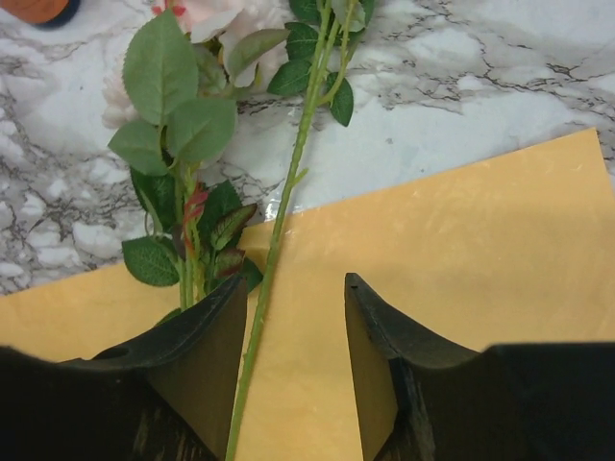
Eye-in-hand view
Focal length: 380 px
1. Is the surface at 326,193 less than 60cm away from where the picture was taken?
Yep.
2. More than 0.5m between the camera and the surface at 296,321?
Nope.
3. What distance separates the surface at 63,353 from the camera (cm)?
Depth: 26.9cm.
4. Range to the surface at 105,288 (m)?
I'd estimate 0.264m.
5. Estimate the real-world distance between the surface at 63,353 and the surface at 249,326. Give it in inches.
Somewhere around 5.6in.
